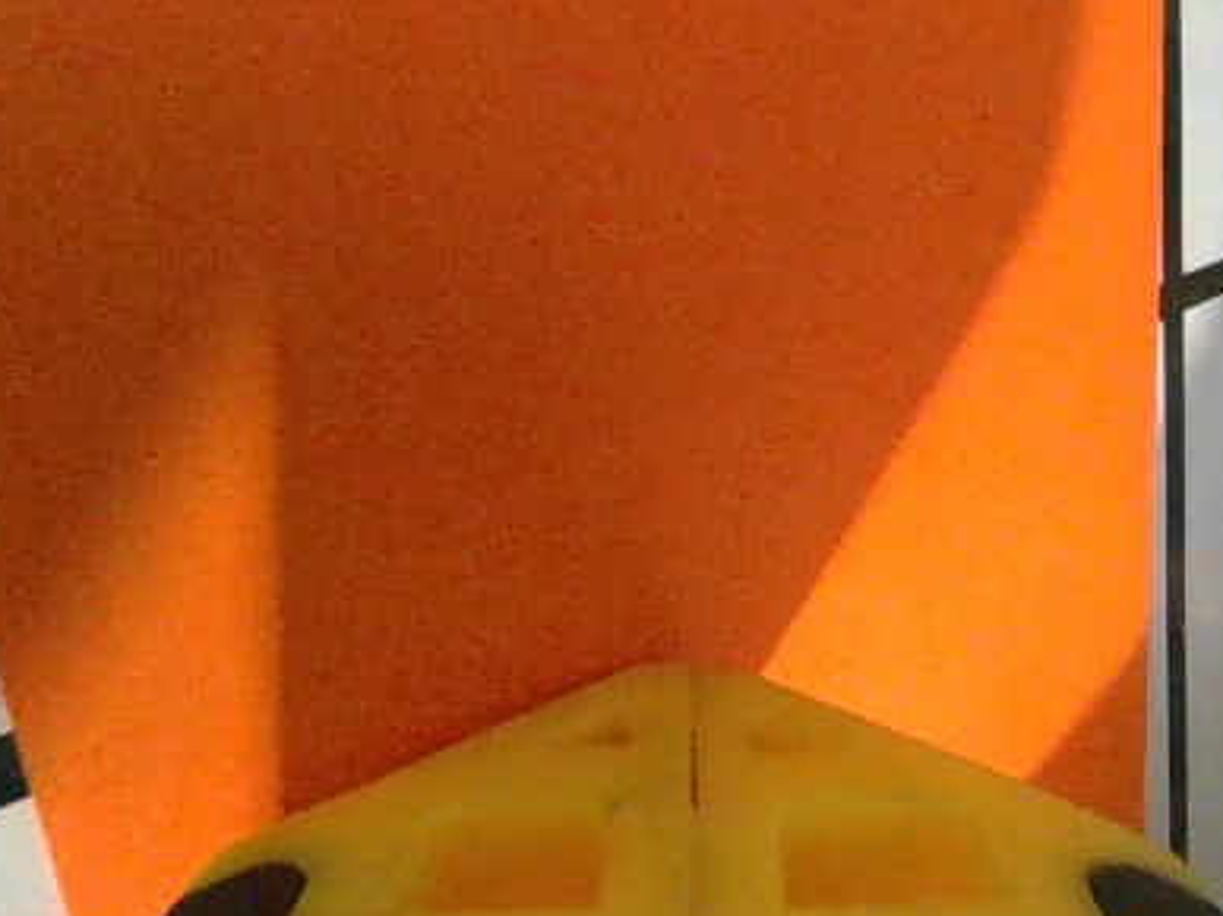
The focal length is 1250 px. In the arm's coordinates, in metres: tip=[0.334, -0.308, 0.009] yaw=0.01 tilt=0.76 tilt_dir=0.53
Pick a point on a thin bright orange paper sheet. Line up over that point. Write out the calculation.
Thin bright orange paper sheet: pixel (444, 320)
Spot straight below the gripper: (669, 729)
Error right in the picture ≈ -0.020 m
Error up in the picture ≈ 0.033 m
Picture right, in the arm's axes = (cos(yaw), sin(yaw)) = (cos(0.01), sin(0.01)) = (1.000, 0.010)
Picture up, in the arm's axes = (-sin(yaw), cos(yaw)) = (-0.010, 1.000)
Move = error right × picture right + error up × picture up = -0.020 × (1.000, 0.010) + 0.033 × (-0.010, 1.000) = (-0.020, 0.033) m
Goal = tip + move = (0.334, -0.308) + (-0.020, 0.033) = (0.314, -0.275) m
Length of the move = √((-0.020)² + 0.033²) = 0.039 m
Lined up before the move (within 0.02 m)? 0.039 ≥ 0.02, so no
